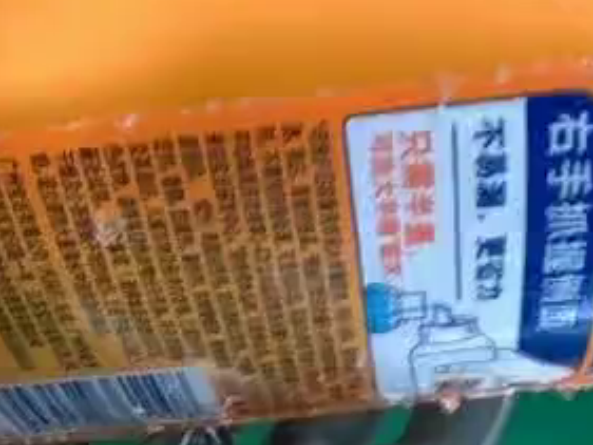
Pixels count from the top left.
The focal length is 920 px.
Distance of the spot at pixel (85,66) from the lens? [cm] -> 9.3 cm
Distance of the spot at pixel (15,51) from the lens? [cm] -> 9.3 cm
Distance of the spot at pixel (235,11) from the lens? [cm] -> 9.3 cm
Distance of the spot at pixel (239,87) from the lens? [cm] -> 9.3 cm
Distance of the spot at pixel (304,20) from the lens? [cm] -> 9.3 cm
